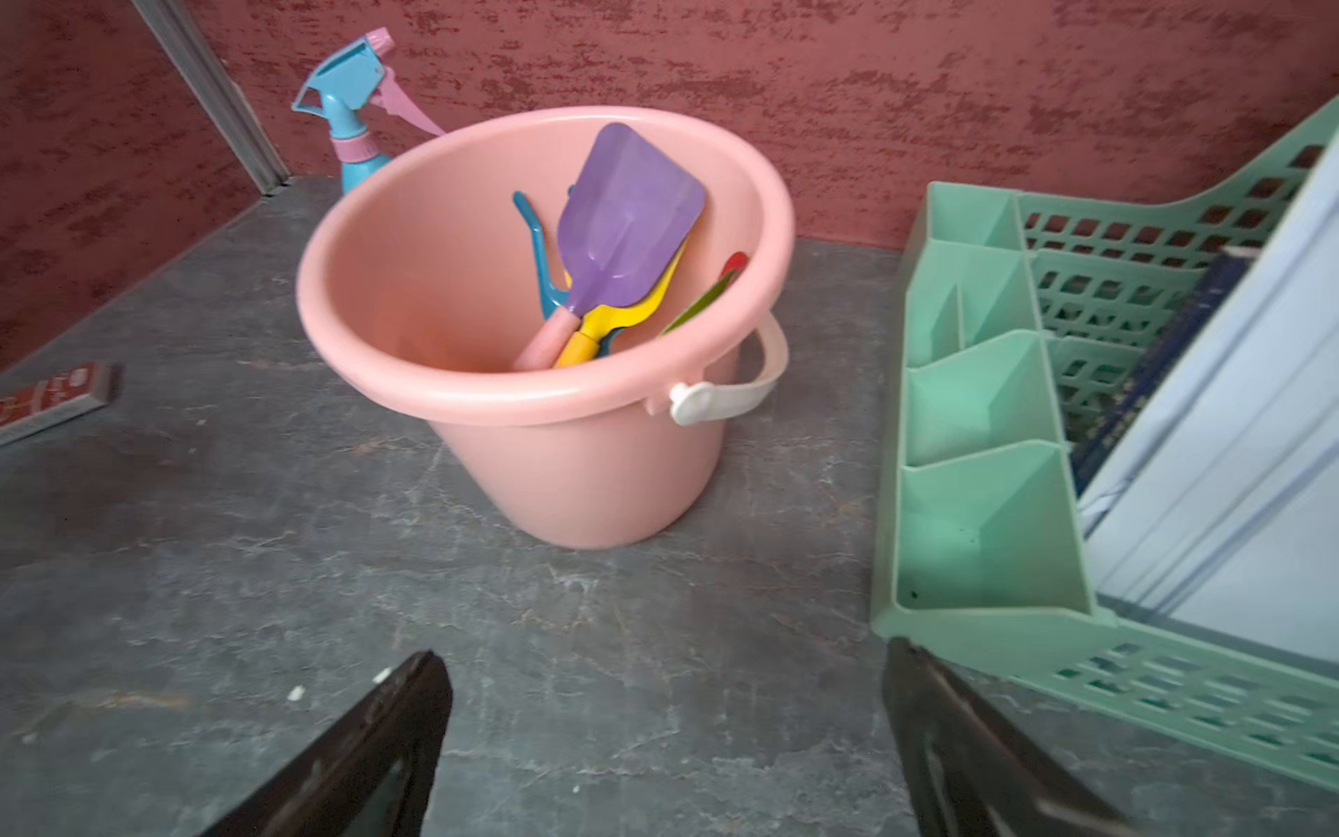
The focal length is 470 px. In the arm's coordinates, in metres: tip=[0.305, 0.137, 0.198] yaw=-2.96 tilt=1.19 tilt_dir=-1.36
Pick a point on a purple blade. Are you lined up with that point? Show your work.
Purple blade: pixel (639, 201)
Where the gripper would land, going straight down: (689, 781)
Error right in the picture ≈ -0.017 m
Error up in the picture ≈ 0.241 m
Picture right, in the arm's axes = (cos(yaw), sin(yaw)) = (cos(-2.96), sin(-2.96)) = (-0.984, -0.181)
Picture up, in the arm's axes = (-sin(yaw), cos(yaw)) = (0.181, -0.984)
Move = error right * picture right + error up * picture up = -0.017 * (-0.984, -0.181) + 0.241 * (0.181, -0.984) = (0.060, -0.234) m
New position = tip + move = (0.305, 0.137) + (0.060, -0.234) = (0.365, -0.097) m
Distance to move = sqrt(0.060^2 + (-0.234)^2) = 0.242 m
Lined up (within 0.02 m)? 0.242 >= 0.02, so no
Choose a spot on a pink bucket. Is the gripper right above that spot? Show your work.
Pink bucket: pixel (588, 446)
Where the gripper would land, going straight down: (689, 781)
Error right in the picture ≈ -0.034 m
Error up in the picture ≈ 0.091 m
Picture right, in the arm's axes = (cos(yaw), sin(yaw)) = (cos(-2.96), sin(-2.96)) = (-0.984, -0.181)
Picture up, in the arm's axes = (-sin(yaw), cos(yaw)) = (0.181, -0.984)
Move = error right * picture right + error up * picture up = -0.034 * (-0.984, -0.181) + 0.091 * (0.181, -0.984) = (0.050, -0.083) m
New position = tip + move = (0.305, 0.137) + (0.050, -0.083) = (0.355, 0.054) m
Distance to move = sqrt(0.050^2 + (-0.083)^2) = 0.097 m
Lined up (within 0.02 m)? 0.097 >= 0.02, so no
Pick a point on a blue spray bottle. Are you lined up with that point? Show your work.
Blue spray bottle: pixel (356, 82)
Where the gripper would land, going straight down: (689, 781)
Error right in the picture ≈ -0.224 m
Error up in the picture ≈ 0.362 m
Picture right, in the arm's axes = (cos(yaw), sin(yaw)) = (cos(-2.96), sin(-2.96)) = (-0.984, -0.181)
Picture up, in the arm's axes = (-sin(yaw), cos(yaw)) = (0.181, -0.984)
Move = error right * picture right + error up * picture up = -0.224 * (-0.984, -0.181) + 0.362 * (0.181, -0.984) = (0.286, -0.316) m
New position = tip + move = (0.305, 0.137) + (0.286, -0.316) = (0.591, -0.179) m
Distance to move = sqrt(0.286^2 + (-0.316)^2) = 0.426 m
Lined up (within 0.02 m)? 0.426 >= 0.02, so no
